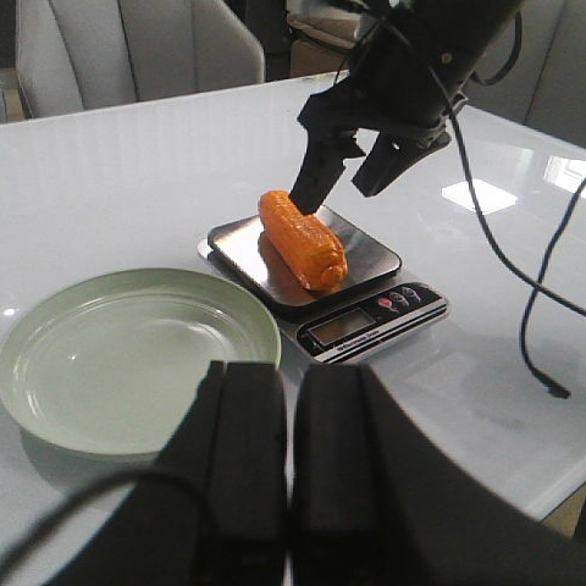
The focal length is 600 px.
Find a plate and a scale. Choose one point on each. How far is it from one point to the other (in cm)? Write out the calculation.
Plate: at (101, 366), depth ≈ 44.5 cm
Scale: at (341, 324), depth ≈ 47.7 cm
Difference in the image plane ≈ 18.2 cm
Depth difference = 47.7 − 44.5 = 3.2 cm
Distance = √(difference in the image plane² + depth difference²) = √(18.2² + 3.2²) = 18.5 cm
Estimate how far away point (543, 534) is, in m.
0.065
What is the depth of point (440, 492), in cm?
7.3
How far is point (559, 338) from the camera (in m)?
0.519
